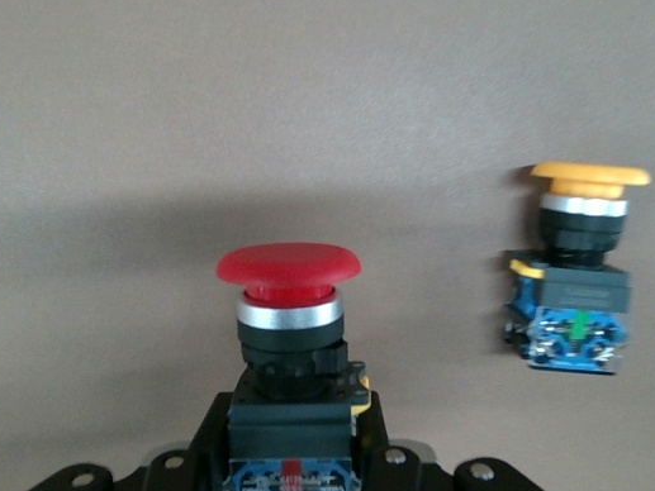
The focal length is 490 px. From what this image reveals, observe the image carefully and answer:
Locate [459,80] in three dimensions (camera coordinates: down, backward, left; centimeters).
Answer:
(-6.5, -19.1, -5.2)

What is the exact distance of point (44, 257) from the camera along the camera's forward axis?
7.89 inches

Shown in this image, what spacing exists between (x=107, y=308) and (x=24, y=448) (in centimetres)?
7.4

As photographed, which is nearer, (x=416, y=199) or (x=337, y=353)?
(x=337, y=353)

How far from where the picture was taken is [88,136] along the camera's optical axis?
0.19 m

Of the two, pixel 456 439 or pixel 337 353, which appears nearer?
pixel 337 353

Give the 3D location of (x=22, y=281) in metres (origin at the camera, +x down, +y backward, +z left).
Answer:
(0.015, -0.202, 0.126)

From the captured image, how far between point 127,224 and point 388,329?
11.5 centimetres

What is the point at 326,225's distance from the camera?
0.20 m

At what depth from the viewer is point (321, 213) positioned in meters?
0.20

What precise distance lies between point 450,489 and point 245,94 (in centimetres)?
15.2

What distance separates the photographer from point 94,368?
207 mm

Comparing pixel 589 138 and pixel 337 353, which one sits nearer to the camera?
pixel 337 353

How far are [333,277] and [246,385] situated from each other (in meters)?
0.04

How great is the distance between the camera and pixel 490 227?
19.9cm

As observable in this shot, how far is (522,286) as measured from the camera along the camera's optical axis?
189 millimetres

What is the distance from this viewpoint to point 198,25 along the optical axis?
0.19m
